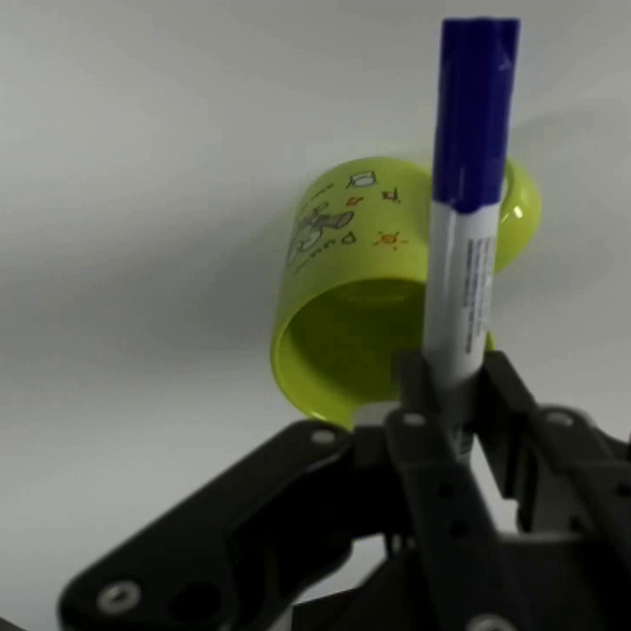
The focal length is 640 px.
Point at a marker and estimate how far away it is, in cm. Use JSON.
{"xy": [479, 40], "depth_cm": 12.0}
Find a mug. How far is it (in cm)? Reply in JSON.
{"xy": [355, 261], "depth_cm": 22.7}
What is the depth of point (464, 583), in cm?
7.6
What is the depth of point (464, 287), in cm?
14.5
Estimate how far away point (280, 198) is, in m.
0.310
